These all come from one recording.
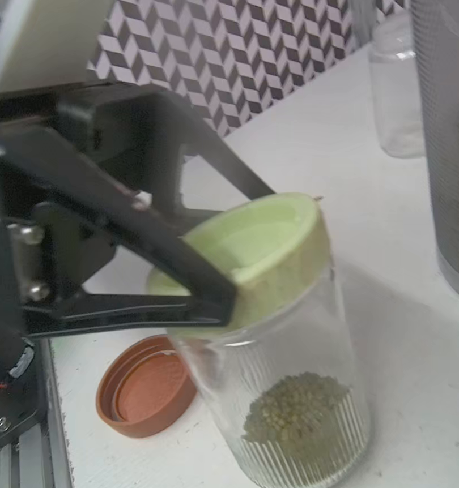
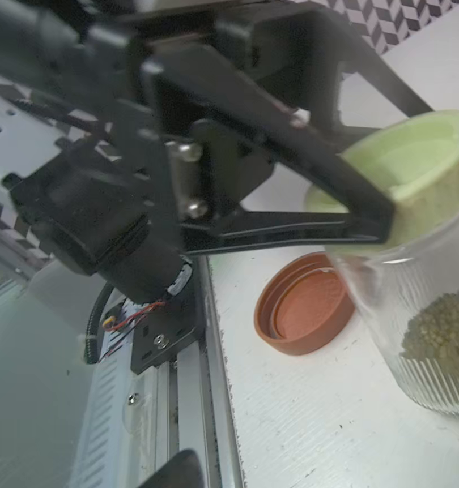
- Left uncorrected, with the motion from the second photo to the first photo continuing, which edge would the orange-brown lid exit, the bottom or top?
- bottom
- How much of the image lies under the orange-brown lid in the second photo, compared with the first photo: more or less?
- more
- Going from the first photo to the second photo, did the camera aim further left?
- yes
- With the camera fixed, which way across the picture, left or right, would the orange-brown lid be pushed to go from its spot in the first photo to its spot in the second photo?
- right
